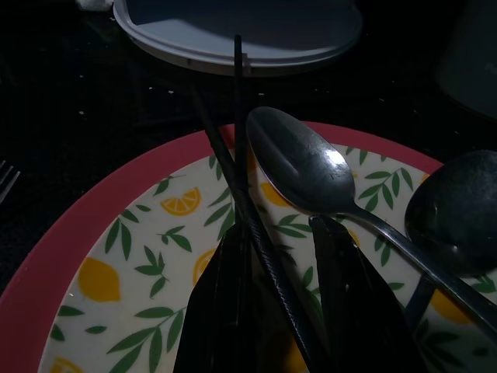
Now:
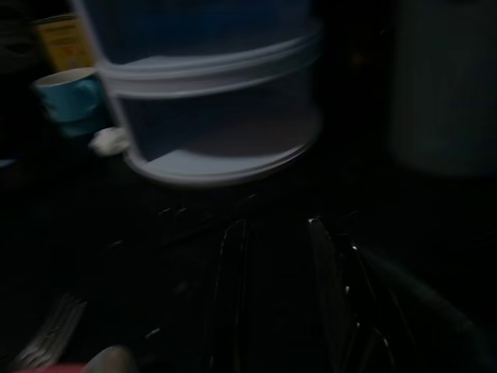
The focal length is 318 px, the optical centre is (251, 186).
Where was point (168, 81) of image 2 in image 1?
out of view
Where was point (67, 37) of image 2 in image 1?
out of view
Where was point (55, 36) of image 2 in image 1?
out of view
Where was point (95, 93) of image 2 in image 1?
out of view
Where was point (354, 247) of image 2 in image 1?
on the gripper
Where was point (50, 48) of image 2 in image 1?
out of view
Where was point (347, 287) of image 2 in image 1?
on the gripper
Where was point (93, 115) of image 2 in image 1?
out of view
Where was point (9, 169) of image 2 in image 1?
out of view
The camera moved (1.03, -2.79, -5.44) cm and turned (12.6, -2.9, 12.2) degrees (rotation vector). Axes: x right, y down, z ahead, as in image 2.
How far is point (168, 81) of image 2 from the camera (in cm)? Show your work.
Same point in image 1: out of view, so can't triangulate
Estimated depth ≈ 28.0 cm
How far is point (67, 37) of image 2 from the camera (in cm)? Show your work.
Same point in image 1: out of view, so can't triangulate
Estimated depth ≈ 49.8 cm
